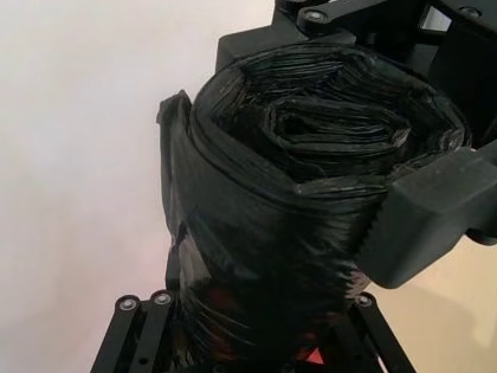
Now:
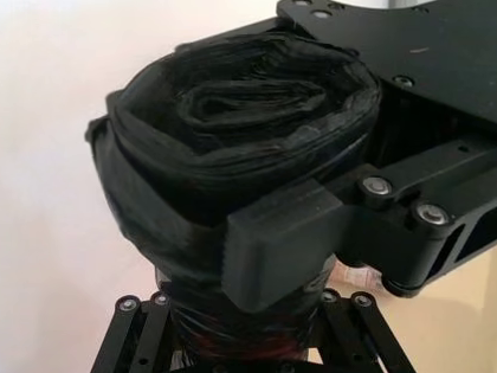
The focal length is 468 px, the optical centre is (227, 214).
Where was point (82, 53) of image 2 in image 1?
out of view
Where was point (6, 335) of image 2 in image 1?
[61, 257]
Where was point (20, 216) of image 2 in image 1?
[87, 139]
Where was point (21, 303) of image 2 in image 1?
[77, 228]
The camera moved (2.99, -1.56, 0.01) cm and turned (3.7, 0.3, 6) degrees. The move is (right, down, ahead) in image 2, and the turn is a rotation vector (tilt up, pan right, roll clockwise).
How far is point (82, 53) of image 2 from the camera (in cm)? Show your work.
Same point in image 1: out of view, so can't triangulate
Depth: about 24.4 cm
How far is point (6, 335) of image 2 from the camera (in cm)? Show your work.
Same point in image 1: (61, 257)
Lens distortion: small
Without the rotation = (61, 257) rotated by (-3.7, -0.3, -6) degrees = (64, 305)
Shift in x = 64 - 6 = 58 px
Pixels from centre = 64 - 227 = -163 px
Depth = (focal length * move right - pixels from centre * move ahead) / shift = (468 * 2.99 - (-163) * 0.01) / 58 = (1399.32 - (-1.63)) / 58 = 1400.95 / 58 = 24.2 cm
